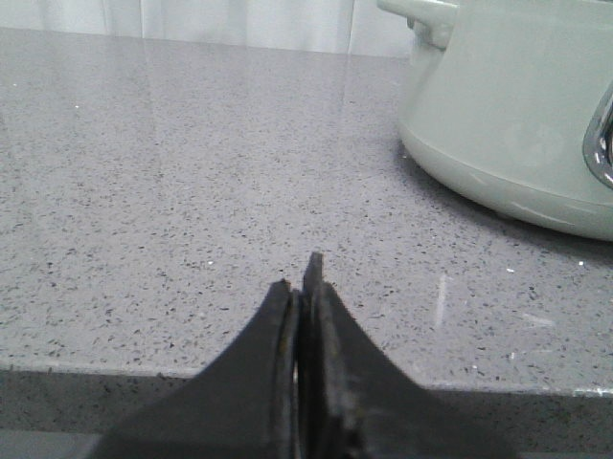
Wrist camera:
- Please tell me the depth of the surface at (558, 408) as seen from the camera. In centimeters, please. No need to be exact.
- 18 centimetres
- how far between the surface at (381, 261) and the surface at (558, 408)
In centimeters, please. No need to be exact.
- 10 centimetres
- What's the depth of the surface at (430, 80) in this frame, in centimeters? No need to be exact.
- 30 centimetres
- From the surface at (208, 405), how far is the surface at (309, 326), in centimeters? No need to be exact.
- 5 centimetres
